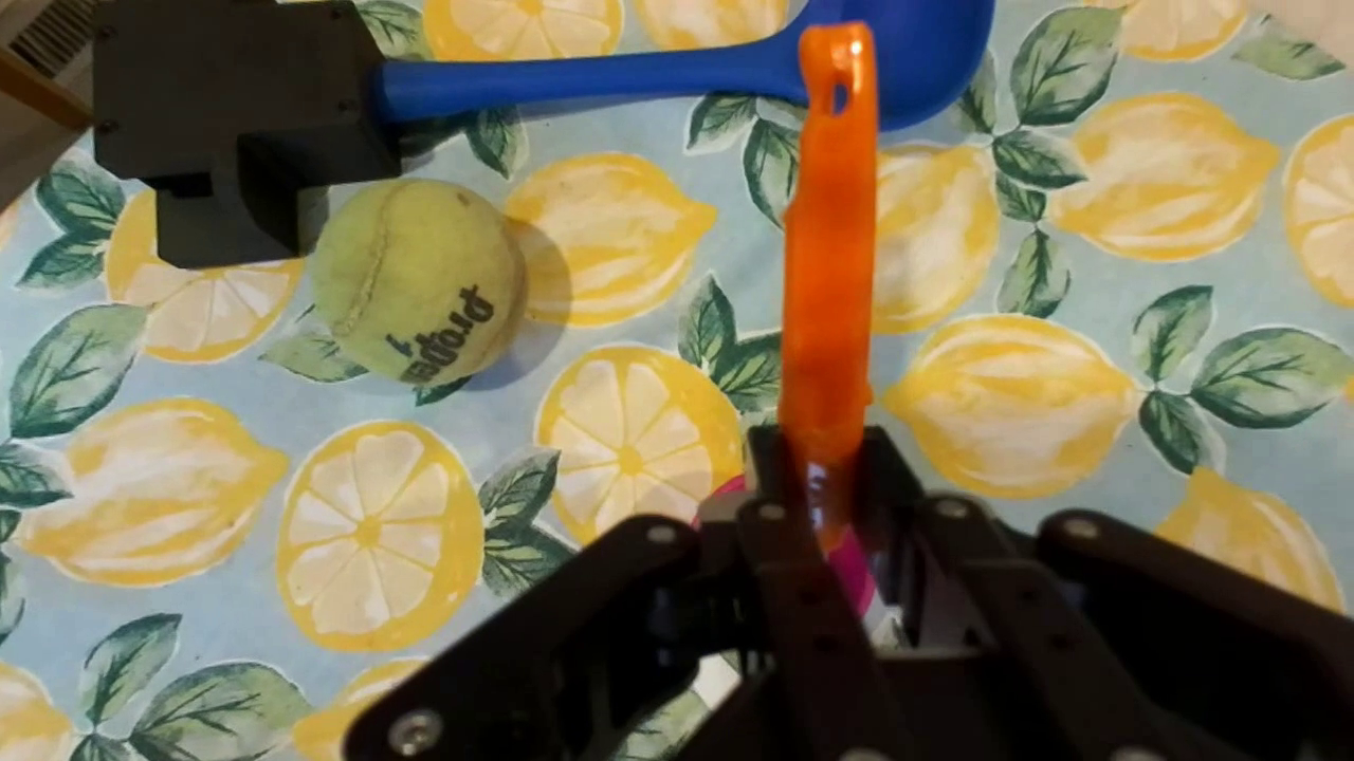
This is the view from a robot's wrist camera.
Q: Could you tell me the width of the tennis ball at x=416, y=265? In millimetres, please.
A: 62 millimetres.
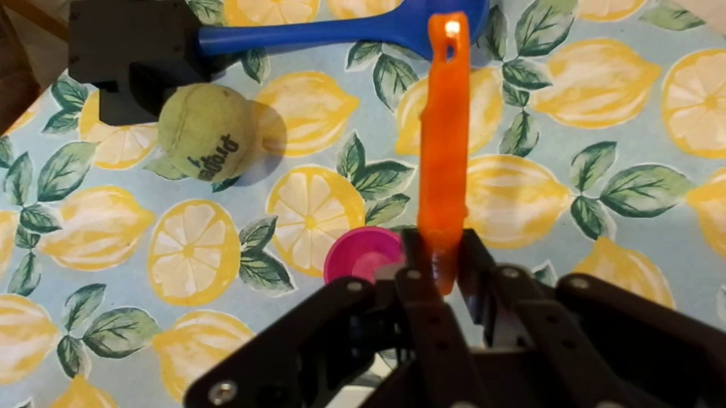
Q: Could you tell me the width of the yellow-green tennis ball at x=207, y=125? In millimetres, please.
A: 60 millimetres.
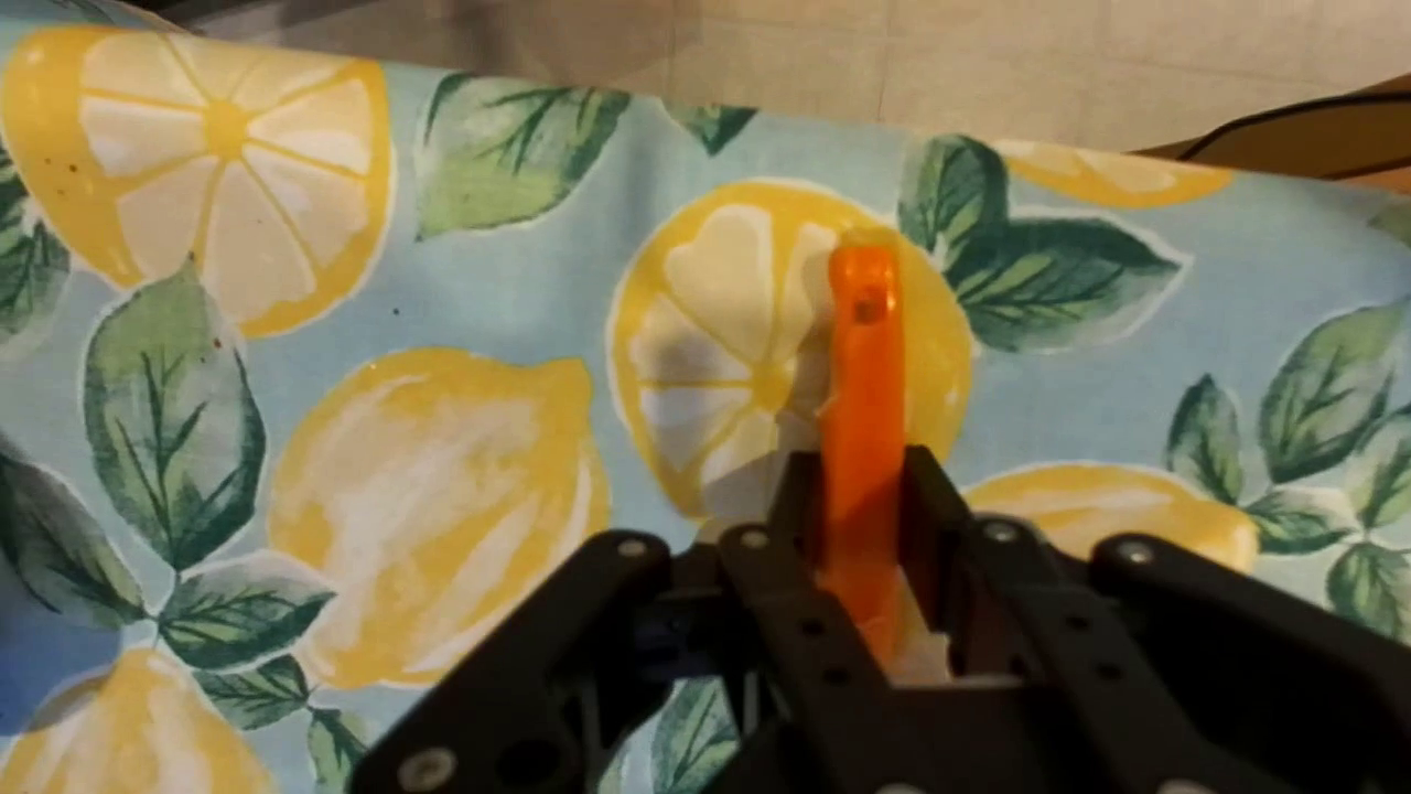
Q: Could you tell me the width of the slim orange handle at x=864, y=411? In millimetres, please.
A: 15 millimetres.
